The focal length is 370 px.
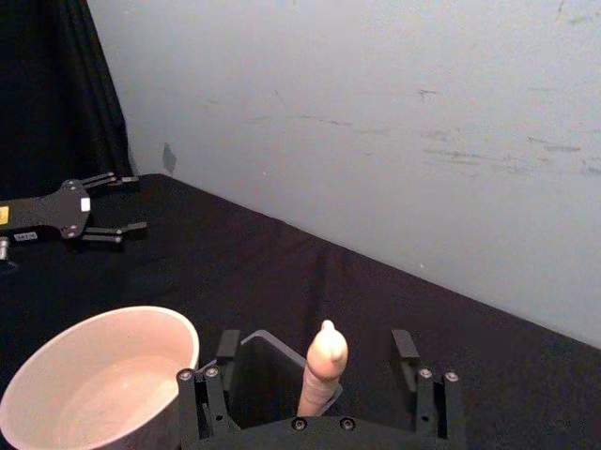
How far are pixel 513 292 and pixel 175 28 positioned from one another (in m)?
0.655

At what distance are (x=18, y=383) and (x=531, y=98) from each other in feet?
1.496

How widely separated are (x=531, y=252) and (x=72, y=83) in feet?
3.227

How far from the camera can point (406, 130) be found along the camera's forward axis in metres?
0.406

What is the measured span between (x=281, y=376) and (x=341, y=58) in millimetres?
364

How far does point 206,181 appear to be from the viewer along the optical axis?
0.758m

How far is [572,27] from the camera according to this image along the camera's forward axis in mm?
278

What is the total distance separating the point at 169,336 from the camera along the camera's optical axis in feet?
1.034

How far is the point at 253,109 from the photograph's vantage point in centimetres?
57.4

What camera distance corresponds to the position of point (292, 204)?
59.3 centimetres

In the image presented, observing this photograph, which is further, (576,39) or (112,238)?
(112,238)

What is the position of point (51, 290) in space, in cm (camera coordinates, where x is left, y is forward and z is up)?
(32.2, 47.7, -8.5)

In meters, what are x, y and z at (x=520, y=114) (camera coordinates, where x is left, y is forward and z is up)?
(-0.196, 0.323, 0.098)

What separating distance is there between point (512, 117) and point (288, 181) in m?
0.324

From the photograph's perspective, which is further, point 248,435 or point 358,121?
point 358,121

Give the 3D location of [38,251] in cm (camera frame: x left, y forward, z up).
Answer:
(40.5, 57.2, -4.1)

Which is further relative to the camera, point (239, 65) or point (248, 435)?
point (239, 65)

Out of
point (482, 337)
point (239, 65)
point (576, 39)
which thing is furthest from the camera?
point (239, 65)

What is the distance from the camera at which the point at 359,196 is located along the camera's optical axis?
48.9cm

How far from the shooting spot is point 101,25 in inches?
32.53

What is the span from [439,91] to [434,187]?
0.102 m

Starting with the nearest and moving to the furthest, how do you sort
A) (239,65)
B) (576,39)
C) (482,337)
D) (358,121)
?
(576,39), (482,337), (358,121), (239,65)

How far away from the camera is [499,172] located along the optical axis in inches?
13.92
